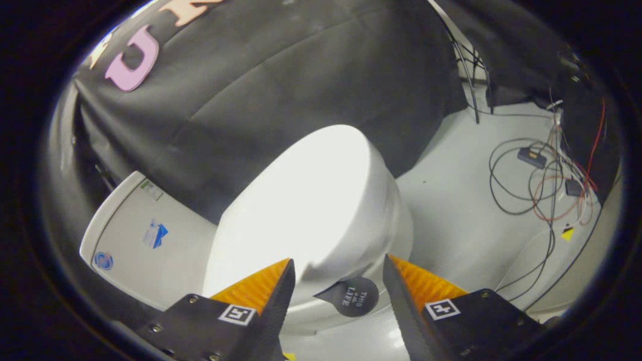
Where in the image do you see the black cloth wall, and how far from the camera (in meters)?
(309, 69), 0.545 meters

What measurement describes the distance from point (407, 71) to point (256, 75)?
52.3cm

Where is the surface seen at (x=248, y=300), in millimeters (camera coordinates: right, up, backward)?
(-40, -71, -82)

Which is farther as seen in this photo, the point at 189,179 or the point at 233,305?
the point at 189,179

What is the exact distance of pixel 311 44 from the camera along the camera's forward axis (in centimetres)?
49.1

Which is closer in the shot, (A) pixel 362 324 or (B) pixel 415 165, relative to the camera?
(A) pixel 362 324

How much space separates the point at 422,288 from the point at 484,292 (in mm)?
37

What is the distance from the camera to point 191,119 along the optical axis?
0.58 meters

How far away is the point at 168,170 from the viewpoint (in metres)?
0.68

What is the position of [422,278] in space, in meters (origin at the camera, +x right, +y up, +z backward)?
(0.061, -0.069, -0.096)

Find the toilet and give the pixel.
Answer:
(363, 251)

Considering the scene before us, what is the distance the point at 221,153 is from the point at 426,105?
0.83 meters

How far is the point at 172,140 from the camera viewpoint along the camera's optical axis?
0.61 metres

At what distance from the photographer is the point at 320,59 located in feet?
1.72

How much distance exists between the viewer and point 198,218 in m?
0.50

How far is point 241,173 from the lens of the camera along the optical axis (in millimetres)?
737

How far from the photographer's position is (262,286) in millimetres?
99

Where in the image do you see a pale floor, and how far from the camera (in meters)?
[460,203], 0.552 meters

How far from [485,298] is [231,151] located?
0.77 m

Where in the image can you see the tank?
(133,233)

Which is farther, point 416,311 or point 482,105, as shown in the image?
point 482,105

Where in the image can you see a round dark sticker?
(352, 297)
